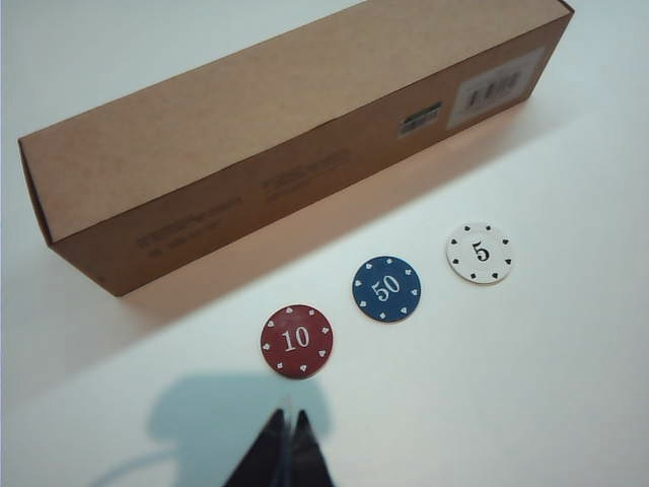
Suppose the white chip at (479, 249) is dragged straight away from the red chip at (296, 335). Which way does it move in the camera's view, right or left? right
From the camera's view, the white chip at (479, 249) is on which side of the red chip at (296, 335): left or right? right
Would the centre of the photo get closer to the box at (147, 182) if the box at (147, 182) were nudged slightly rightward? yes
